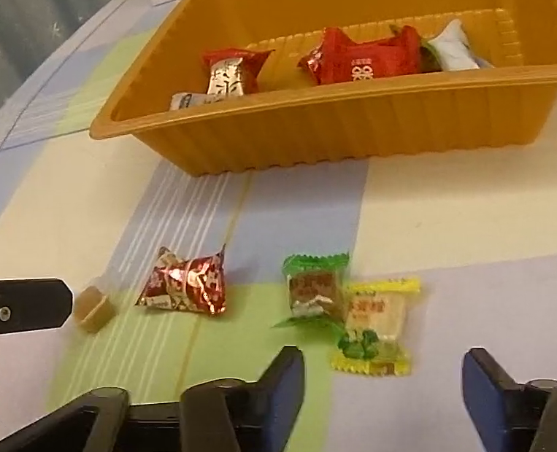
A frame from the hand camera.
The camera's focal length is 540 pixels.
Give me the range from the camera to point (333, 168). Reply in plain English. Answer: Approximately 12.0 inches.
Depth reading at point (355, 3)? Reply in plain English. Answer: Depth: 15.6 inches.
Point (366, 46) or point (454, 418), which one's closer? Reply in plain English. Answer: It's point (454, 418).
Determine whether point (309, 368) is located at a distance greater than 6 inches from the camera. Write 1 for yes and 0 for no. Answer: 1
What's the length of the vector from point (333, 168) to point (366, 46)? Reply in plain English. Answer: Somewhere around 3.2 inches.
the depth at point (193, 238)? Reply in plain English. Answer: Maybe 11.9 inches.
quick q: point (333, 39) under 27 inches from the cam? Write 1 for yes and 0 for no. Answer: 1
